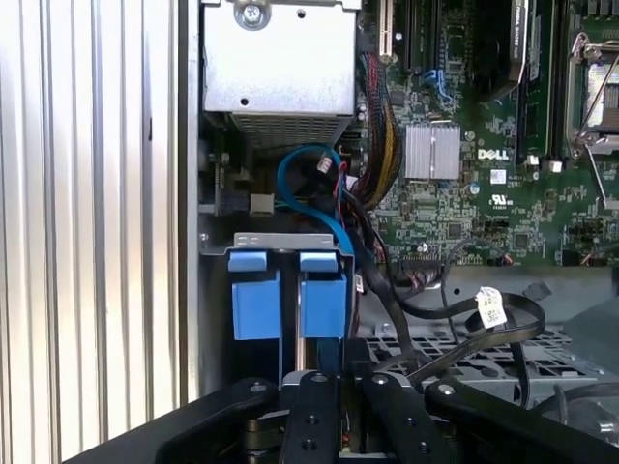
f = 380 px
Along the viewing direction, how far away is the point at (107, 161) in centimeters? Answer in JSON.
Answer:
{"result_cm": 31.8}
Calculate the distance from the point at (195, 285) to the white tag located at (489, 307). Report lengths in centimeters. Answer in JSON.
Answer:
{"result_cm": 15.4}
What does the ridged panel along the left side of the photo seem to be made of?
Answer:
It seems to be made of metal.
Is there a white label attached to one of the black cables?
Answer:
Yes, there is
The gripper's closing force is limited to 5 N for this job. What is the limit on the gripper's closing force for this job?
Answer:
5 N
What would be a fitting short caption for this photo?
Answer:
Gripper over an open computer
